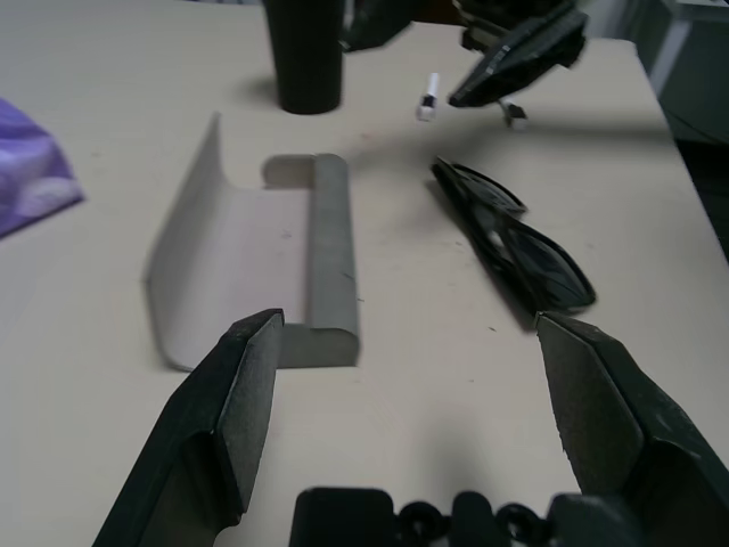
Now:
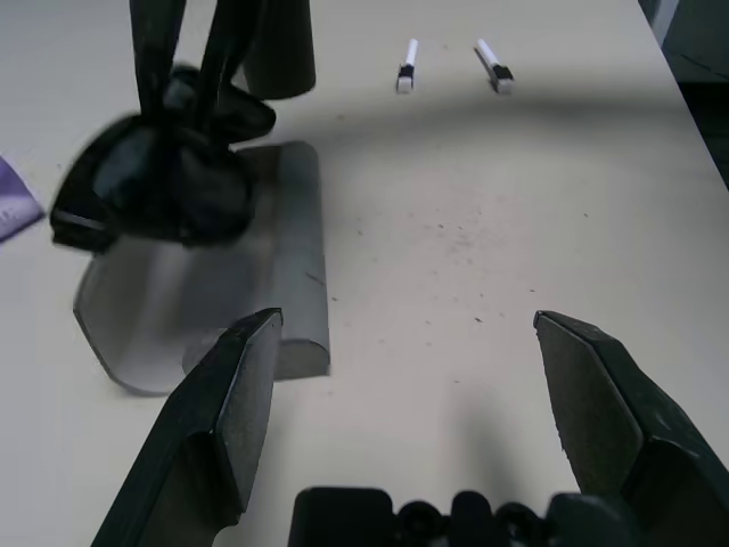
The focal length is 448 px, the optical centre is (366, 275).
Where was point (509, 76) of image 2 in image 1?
[523, 116]
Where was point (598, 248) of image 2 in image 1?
[600, 276]
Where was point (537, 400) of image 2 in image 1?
[542, 402]
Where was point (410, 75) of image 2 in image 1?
[431, 105]
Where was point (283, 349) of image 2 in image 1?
[318, 336]
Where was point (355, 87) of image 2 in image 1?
[380, 110]
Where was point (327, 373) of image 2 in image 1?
[355, 364]
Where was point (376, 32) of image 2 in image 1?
[399, 62]
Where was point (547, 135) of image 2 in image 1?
[556, 172]
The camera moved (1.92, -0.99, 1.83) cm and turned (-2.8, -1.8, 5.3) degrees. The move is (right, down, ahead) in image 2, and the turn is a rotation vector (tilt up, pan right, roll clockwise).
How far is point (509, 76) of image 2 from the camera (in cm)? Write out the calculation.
Match in image 1: (523, 116)
Lens distortion: small
Corrected for the turn = (523, 116) rotated by (2.8, 1.8, -5.3) degrees = (525, 74)
Parallax in x = 525 − 509 = 16 px
Pixels from centre = 525 − 366 = 159 px
Depth = (focal length × move right − pixels from centre × move ahead) / parallax = (448 × 1.92 − 159 × 1.83) / 16 = (860.16 − 290.97) / 16 = 569.19 / 16 = 35.6 cm
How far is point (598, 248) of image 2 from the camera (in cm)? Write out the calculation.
Match in image 1: (600, 276)
Lens distortion: small
Corrected for the turn = (600, 276) rotated by (2.8, 1.8, -5.3) degrees = (617, 231)
Parallax in x = 617 − 598 = 19 px
Pixels from centre = 617 − 366 = 251 px
Depth = (focal length × move right − pixels from centre × move ahead) / parallax = (448 × 1.92 − 251 × 1.83) / 19 = (860.16 − 459.33) / 19 = 400.83 / 19 = 21.1 cm
